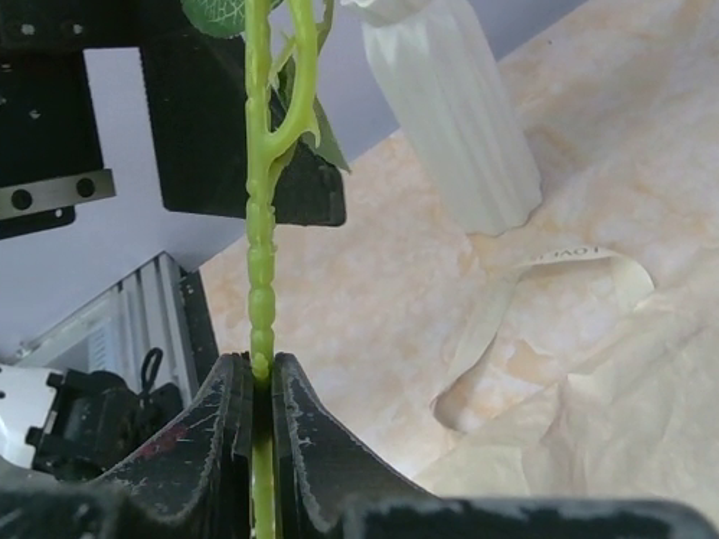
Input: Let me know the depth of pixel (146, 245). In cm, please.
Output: 75.4 centimetres
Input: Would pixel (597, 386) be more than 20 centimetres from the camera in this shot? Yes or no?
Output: yes
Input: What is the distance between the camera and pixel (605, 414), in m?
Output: 0.422 metres
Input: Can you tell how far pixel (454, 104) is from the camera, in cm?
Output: 44.4 centimetres
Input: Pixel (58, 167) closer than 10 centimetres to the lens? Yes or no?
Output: no
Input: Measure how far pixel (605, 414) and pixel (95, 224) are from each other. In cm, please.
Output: 57.1 centimetres
